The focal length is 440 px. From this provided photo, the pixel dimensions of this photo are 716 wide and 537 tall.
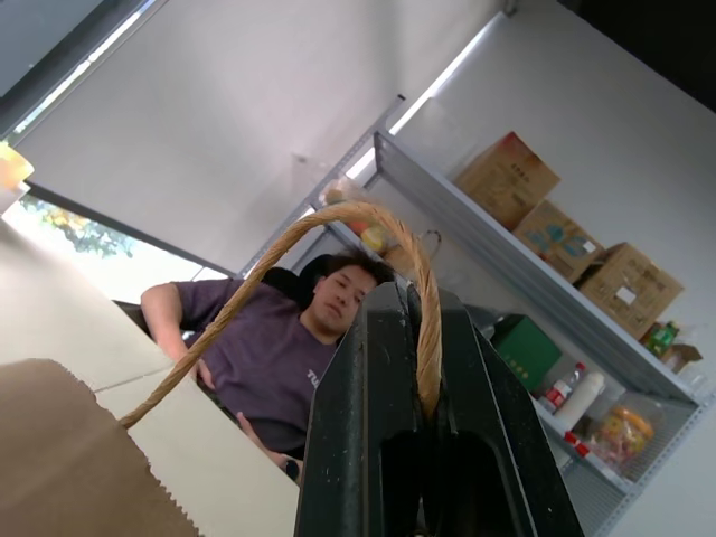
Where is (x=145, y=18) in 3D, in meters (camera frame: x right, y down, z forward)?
(-0.426, -0.504, 0.880)

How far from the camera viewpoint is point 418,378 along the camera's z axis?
65 mm

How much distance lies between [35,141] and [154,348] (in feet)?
1.692

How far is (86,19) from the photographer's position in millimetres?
842

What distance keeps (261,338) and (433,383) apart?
1048 millimetres

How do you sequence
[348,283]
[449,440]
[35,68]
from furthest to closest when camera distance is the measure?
[348,283] → [35,68] → [449,440]

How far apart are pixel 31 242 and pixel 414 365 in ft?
2.424

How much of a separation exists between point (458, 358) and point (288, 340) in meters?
1.068

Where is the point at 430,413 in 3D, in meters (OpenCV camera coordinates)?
(0.010, 0.021, 0.062)

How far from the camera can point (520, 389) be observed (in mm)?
66

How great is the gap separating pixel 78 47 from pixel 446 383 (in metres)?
1.052

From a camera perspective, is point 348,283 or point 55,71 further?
point 348,283

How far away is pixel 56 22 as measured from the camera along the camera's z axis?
2.646 ft

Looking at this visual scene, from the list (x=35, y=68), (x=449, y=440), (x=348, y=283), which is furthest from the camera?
(x=348, y=283)

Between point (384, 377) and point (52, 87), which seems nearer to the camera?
point (384, 377)

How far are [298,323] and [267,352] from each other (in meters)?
0.147

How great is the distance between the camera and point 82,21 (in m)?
0.841

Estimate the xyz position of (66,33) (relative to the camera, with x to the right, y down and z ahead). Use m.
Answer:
(-0.552, -0.447, 0.829)

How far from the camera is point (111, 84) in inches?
35.65

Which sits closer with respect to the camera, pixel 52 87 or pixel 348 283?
pixel 52 87

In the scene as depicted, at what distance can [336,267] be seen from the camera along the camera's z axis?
1239mm

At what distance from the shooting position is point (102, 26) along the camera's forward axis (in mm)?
851

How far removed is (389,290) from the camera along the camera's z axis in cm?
8.2
